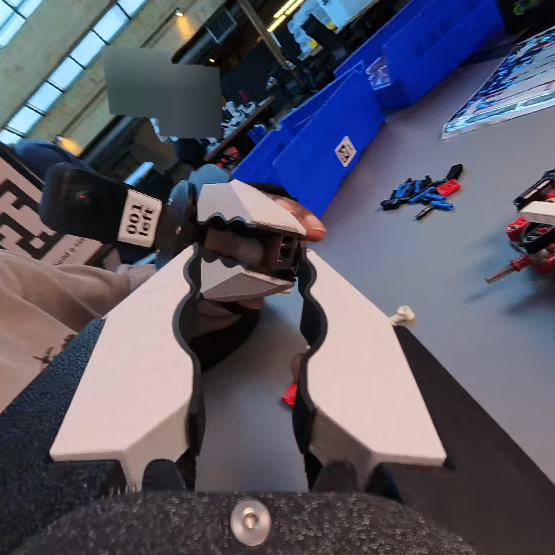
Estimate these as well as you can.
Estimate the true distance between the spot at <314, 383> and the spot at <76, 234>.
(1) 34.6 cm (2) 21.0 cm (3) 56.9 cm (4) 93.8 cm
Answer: 2
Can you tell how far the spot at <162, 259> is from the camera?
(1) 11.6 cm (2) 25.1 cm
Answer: 2
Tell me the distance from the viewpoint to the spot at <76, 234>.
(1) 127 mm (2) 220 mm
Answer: 2
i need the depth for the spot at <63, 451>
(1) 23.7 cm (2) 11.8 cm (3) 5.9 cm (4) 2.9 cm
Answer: 3
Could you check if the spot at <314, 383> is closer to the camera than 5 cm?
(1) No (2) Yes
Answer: 1
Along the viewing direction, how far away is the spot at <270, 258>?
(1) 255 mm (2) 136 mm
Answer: 1
